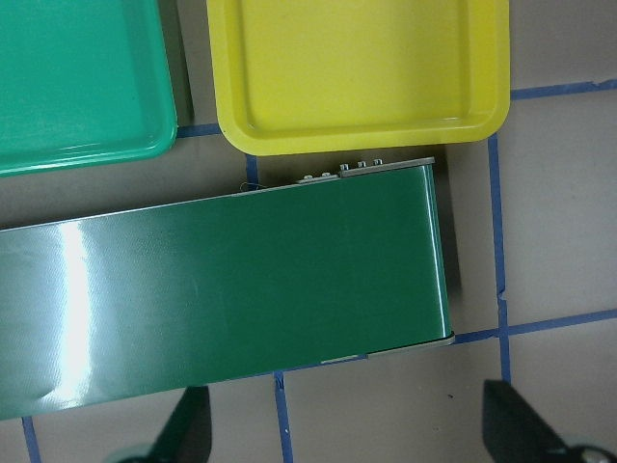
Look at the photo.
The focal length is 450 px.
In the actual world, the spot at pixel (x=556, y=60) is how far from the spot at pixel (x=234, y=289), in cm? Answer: 37.6
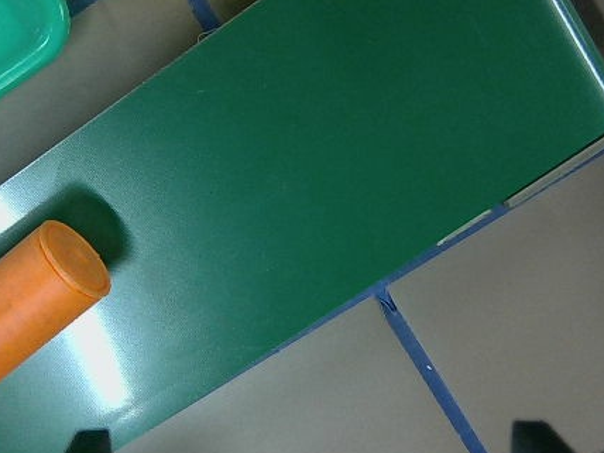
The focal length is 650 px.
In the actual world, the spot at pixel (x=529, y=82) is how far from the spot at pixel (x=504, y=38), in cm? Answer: 2.5
